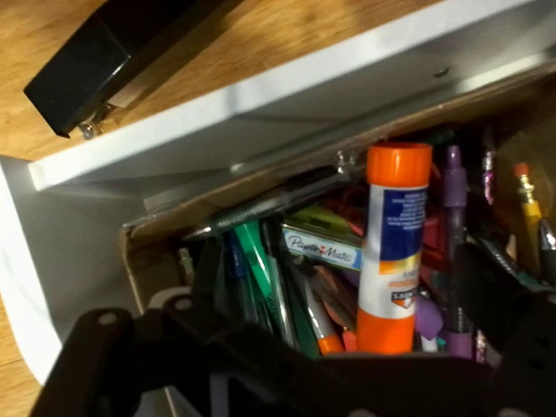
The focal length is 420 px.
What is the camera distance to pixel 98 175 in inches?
7.24

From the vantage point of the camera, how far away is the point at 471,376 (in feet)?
0.30

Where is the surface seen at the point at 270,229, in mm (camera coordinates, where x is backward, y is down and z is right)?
(-214, 10, -4)

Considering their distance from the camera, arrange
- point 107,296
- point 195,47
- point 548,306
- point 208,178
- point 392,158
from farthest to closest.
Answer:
1. point 195,47
2. point 208,178
3. point 107,296
4. point 392,158
5. point 548,306

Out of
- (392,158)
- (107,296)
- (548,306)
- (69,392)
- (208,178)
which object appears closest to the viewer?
(69,392)

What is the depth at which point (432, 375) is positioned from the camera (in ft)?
0.30

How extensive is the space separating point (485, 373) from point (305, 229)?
127 millimetres

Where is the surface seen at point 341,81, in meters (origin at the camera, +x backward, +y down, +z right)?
(-0.176, -0.052, 0.026)

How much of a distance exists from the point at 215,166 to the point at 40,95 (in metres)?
0.39

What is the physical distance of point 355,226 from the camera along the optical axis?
0.20 metres

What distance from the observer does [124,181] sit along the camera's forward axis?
207mm

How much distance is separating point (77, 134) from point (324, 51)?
582mm

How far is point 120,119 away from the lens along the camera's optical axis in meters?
0.65

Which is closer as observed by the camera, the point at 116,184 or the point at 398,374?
the point at 398,374

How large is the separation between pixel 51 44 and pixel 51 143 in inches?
6.27

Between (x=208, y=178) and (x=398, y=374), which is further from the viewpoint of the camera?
(x=208, y=178)

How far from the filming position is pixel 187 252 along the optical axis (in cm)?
22.5

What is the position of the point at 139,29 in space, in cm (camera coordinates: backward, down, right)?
(-50.3, -21.4, -16.6)

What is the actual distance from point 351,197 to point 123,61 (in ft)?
1.35

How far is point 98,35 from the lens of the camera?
1.667 feet

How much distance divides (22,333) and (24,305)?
11 mm

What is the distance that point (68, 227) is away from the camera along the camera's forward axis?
0.605 feet
